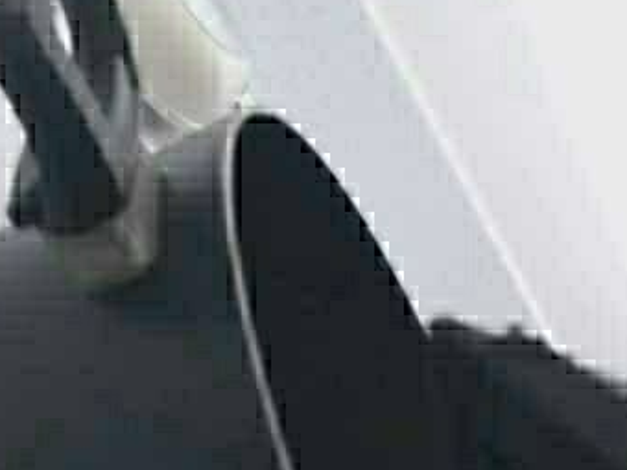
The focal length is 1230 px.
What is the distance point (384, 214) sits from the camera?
0.835 meters

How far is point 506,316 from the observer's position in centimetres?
97.7

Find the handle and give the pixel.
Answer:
[63,69]

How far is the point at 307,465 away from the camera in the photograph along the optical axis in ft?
1.452

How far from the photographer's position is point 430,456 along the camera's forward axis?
0.438 meters

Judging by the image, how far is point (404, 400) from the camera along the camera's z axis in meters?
0.437
